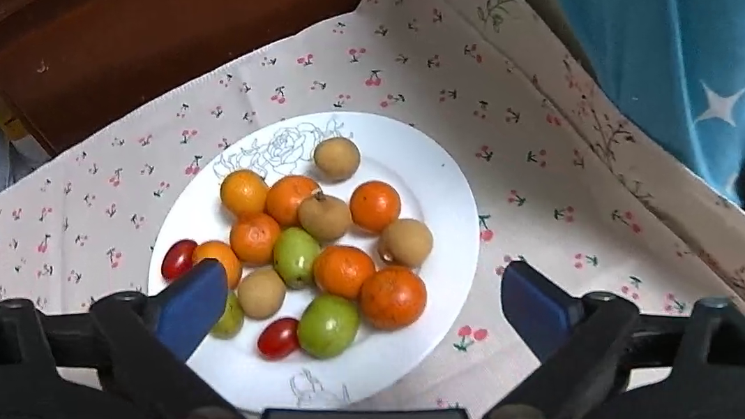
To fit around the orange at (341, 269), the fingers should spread 1.1 in.
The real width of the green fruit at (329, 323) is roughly 1.1 in.
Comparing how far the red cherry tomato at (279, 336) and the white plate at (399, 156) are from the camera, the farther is the white plate.
